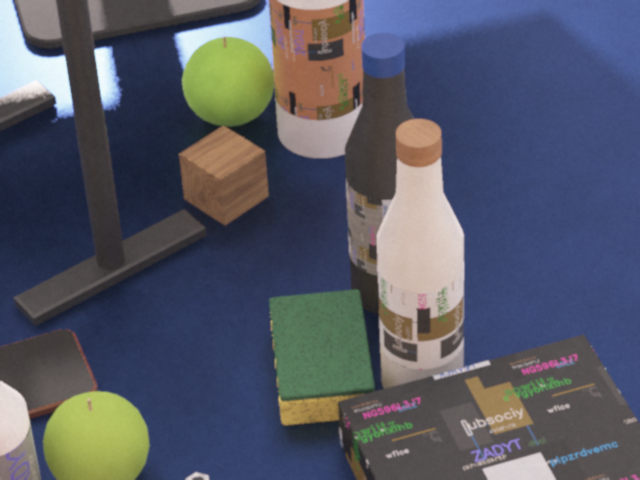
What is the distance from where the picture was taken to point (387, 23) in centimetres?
185.9

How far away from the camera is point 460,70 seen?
1.80 m

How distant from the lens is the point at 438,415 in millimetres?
1437

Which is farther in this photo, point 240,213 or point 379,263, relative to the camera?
point 240,213

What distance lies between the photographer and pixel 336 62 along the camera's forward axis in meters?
1.66

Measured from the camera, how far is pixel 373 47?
1447mm

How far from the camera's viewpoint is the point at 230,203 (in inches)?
65.18

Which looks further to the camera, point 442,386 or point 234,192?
point 234,192

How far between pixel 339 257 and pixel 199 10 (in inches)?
13.70

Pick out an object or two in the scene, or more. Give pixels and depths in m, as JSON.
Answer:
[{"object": "bottle", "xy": [420, 265], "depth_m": 1.413}]

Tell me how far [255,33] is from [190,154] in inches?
9.29

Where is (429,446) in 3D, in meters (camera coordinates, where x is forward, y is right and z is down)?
(1.416, 0.074, 0.140)

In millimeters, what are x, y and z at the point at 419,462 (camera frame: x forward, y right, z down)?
(1405, 67, 150)

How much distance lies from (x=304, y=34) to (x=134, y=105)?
213mm

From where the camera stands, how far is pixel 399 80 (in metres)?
1.46

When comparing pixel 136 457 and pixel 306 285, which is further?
pixel 306 285

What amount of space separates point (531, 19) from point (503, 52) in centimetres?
5.5

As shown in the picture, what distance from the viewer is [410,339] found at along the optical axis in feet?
4.79
